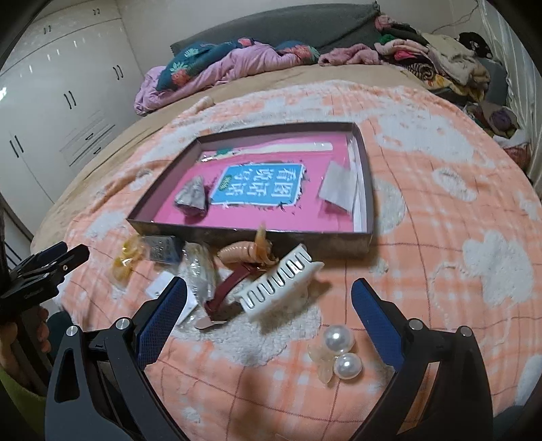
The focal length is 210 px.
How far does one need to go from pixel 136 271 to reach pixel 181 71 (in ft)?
4.929

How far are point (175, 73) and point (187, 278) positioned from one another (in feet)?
5.078

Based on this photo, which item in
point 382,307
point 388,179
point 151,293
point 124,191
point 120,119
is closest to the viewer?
point 382,307

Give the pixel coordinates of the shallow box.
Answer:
[250, 235]

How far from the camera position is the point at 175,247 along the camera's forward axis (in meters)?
0.219

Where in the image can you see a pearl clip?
(337, 356)

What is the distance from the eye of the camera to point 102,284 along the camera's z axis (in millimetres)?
230

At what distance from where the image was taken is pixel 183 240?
22.7 centimetres

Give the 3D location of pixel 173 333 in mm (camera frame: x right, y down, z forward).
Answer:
(-96, 111, 170)

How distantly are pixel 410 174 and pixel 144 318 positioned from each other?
0.309 metres

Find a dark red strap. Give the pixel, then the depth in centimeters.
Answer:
(225,288), 16.9 centimeters

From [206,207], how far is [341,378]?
0.252m

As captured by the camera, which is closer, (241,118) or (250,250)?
(250,250)

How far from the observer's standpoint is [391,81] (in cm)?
59.4

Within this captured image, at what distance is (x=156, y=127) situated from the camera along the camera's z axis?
0.803m

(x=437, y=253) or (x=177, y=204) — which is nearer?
(x=437, y=253)

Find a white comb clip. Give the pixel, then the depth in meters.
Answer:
(280,285), 0.155 meters

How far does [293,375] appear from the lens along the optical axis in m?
0.130

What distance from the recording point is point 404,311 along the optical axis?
5.29 inches

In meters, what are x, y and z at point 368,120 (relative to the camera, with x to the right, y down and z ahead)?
(0.208, -0.214, 0.363)

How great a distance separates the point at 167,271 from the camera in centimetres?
21.9
